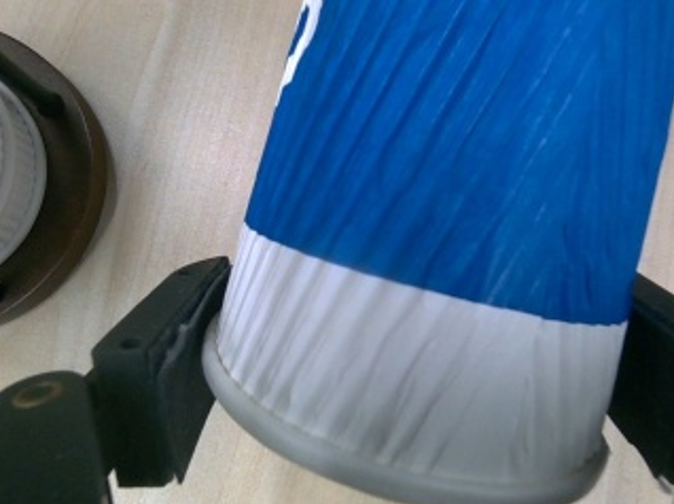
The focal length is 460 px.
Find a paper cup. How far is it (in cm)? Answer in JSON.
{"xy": [414, 337], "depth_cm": 5.8}
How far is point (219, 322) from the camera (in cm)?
7.7
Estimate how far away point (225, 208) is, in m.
0.167
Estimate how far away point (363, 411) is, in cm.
5.9
